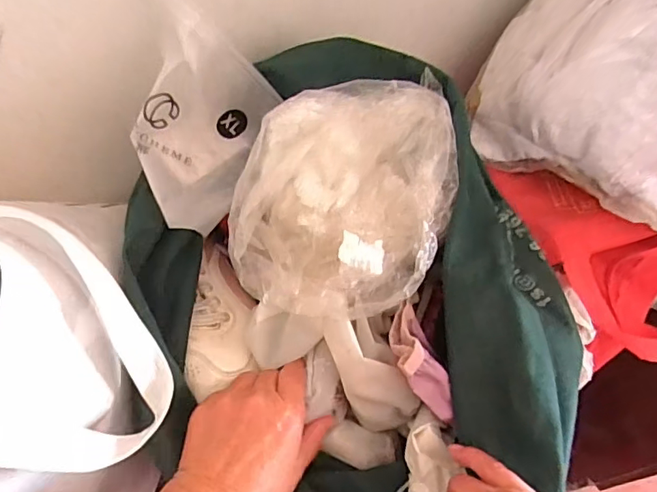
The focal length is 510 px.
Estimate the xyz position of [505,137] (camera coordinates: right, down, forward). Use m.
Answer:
(0.195, -0.119, 0.566)

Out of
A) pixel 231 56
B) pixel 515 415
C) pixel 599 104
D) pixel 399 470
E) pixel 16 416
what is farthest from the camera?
pixel 599 104

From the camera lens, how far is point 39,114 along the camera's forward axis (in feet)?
1.555

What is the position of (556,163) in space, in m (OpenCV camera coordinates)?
(0.229, -0.083, 0.517)

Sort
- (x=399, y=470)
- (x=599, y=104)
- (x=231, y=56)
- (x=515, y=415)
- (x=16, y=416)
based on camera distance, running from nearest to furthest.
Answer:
(x=16, y=416), (x=515, y=415), (x=399, y=470), (x=231, y=56), (x=599, y=104)

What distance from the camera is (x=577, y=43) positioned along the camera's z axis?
514mm

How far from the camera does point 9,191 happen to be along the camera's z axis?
52.4 cm

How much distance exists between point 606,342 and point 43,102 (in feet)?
2.020

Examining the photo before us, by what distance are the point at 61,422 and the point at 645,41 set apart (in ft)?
1.881

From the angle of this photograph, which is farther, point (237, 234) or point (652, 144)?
point (652, 144)

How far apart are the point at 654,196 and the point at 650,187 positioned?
1.2 cm

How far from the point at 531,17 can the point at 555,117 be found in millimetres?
141

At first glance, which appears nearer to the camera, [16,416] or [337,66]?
[16,416]

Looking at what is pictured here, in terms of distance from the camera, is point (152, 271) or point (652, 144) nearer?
point (152, 271)

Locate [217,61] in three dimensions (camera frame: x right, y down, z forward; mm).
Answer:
(-91, -151, 419)

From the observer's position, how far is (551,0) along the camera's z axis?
55.8cm

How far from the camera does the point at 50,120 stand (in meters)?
0.483

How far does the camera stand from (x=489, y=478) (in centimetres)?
32.0

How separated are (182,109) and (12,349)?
0.237 meters

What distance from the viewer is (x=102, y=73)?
46.6 cm

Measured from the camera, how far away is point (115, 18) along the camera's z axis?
43.0 cm

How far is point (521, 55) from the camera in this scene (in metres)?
0.558

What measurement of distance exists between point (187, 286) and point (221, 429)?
0.428 ft
